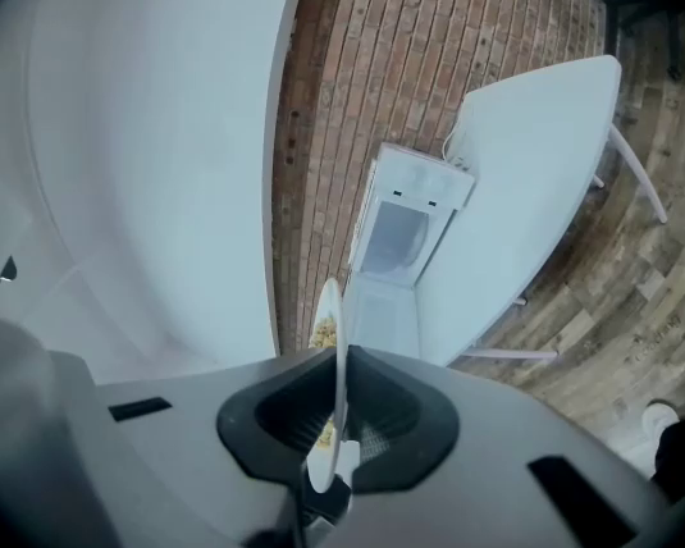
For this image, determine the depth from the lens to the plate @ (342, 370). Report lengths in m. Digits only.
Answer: 0.104
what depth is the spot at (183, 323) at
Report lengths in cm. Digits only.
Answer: 173.1
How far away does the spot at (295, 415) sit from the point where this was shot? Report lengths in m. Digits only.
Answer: 0.075
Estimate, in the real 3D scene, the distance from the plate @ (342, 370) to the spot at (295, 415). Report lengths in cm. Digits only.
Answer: 3.6
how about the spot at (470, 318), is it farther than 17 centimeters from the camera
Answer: Yes.
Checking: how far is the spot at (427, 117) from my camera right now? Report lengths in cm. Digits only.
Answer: 54.8
